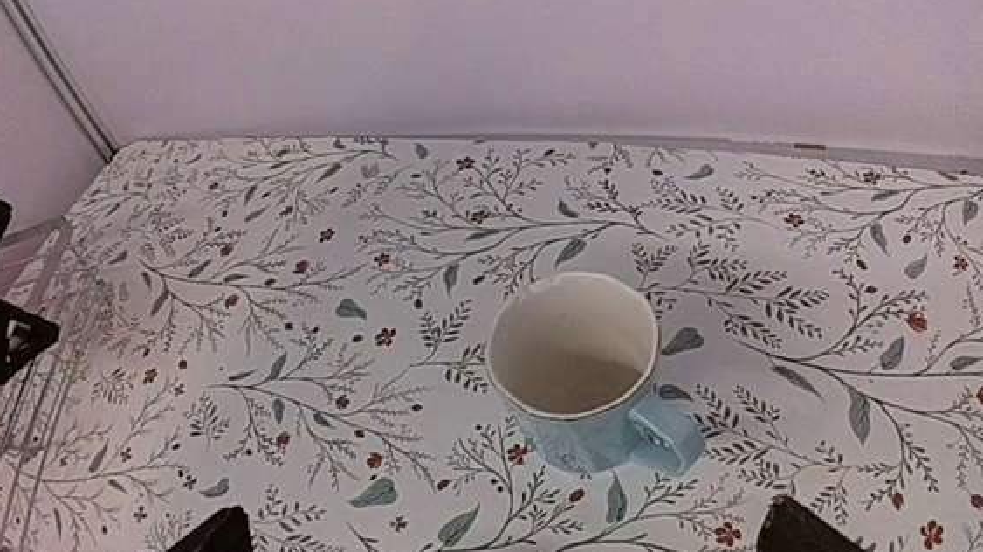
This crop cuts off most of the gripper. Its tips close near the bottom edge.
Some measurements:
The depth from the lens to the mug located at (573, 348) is 0.323 m.
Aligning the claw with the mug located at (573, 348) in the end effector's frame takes 0.042 m right and 0.104 m down.
